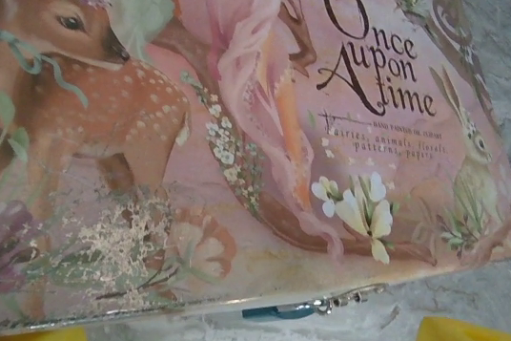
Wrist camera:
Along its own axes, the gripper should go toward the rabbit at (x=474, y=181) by 0.104 meters right and 0.004 meters up.
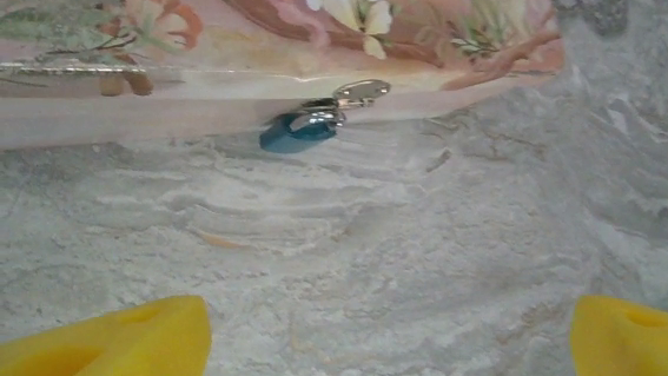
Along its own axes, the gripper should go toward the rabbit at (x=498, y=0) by 0.048 meters right and 0.043 meters up.
